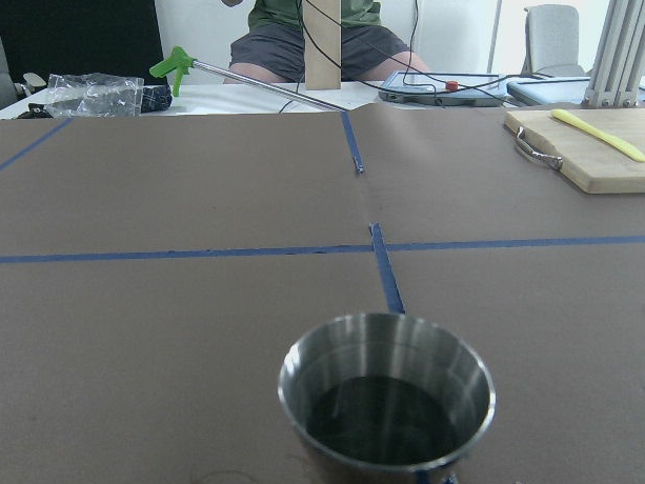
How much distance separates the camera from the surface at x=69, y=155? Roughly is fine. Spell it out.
Fifty-nine centimetres
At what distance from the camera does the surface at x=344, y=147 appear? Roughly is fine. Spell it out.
Fifty-nine centimetres
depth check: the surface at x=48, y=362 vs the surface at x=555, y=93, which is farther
The surface at x=555, y=93
